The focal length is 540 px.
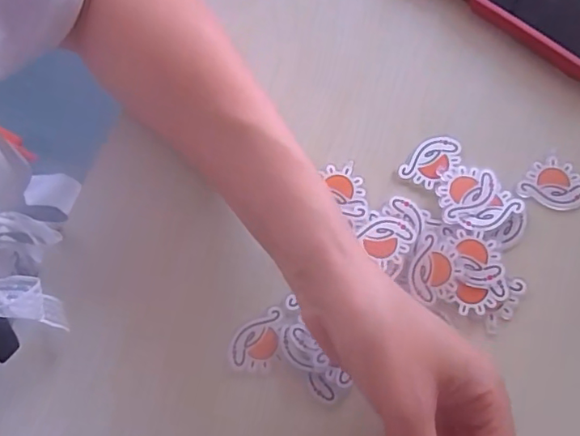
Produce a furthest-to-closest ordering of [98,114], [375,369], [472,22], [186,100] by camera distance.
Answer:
[98,114] → [472,22] → [186,100] → [375,369]

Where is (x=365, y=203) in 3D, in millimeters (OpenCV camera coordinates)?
(44, -8, 310)

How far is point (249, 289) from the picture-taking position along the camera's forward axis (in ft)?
1.039

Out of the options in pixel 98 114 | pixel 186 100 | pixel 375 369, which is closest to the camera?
pixel 375 369

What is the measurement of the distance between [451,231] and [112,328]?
200 mm

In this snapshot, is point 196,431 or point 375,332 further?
point 196,431

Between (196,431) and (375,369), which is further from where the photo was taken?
(196,431)

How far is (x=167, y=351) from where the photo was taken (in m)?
0.308

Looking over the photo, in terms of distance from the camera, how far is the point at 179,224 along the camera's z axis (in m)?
0.322

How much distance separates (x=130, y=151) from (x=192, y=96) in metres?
0.074

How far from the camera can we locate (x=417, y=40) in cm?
33.6

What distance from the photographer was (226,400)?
0.298 m

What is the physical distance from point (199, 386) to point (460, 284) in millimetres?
156

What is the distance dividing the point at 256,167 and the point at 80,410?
0.168 m

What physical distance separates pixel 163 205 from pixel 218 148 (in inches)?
3.16

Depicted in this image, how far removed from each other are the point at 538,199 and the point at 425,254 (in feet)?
0.254

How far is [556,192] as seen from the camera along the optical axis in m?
0.309

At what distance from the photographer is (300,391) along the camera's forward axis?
294 millimetres

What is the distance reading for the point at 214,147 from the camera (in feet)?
0.848

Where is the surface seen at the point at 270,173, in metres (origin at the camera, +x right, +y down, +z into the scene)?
(-0.009, -0.021, 0.245)

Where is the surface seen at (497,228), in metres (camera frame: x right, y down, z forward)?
(0.118, 0.006, 0.302)

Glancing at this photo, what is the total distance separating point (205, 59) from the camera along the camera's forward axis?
27.0 centimetres

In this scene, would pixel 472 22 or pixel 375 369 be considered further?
pixel 472 22
